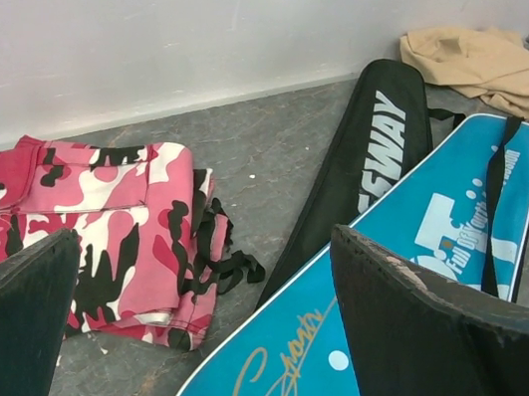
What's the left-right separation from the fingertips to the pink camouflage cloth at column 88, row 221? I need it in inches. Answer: left 5.3in
